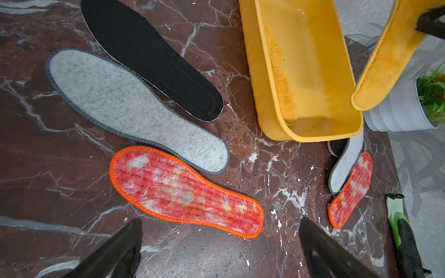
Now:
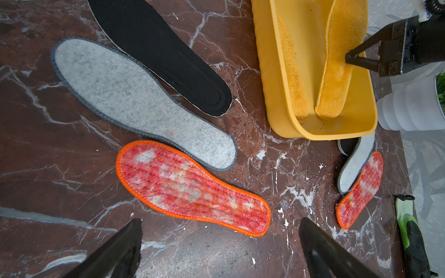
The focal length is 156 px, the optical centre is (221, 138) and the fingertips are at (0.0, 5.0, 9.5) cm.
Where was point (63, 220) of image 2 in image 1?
[56, 227]
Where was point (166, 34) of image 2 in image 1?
[159, 44]
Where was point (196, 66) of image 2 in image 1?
[188, 73]
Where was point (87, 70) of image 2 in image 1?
[82, 79]
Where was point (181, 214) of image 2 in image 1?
[175, 217]
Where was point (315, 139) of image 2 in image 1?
[303, 141]
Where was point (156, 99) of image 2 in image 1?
[149, 106]
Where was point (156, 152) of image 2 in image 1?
[149, 157]
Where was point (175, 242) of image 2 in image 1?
[169, 246]
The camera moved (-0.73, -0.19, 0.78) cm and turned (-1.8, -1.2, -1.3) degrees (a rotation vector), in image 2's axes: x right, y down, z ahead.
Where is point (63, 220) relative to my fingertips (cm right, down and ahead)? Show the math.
In image 1: (56, 227)
Lens distortion: small
Corrected for the turn = (56, 227) rotated by (1.8, 1.2, 1.3) degrees = (64, 215)
Parallax in y = 215 − 220 = -5 px, too small to triangulate
Depth by eye ≈ 16.6 cm
Right of the camera ≈ -16.9 cm
Down from the camera ≈ 8.3 cm
Offset = (right, down, depth) − fingertips = (-16.9, 8.3, 16.6) − (0.0, 5.0, 9.5) = (-16.9, 3.3, 7.1) cm
Between the fingers? no
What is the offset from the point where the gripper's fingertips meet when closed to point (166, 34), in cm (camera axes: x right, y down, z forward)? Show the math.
In image 1: (159, 44)
Lens distortion: small
Corrected for the turn = (159, 44) rotated by (1.8, 1.2, 1.3) degrees = (164, 37)
Parallax in y = 37 − 34 = 3 px, too small to triangulate
Depth by eye ≈ 23.1 cm
Right of the camera ≈ -8.1 cm
Down from the camera ≈ -14.4 cm
Offset = (right, down, depth) − fingertips = (-8.1, -14.4, 23.1) − (0.0, 5.0, 9.5) = (-8.1, -19.4, 13.6) cm
Between the fingers? no
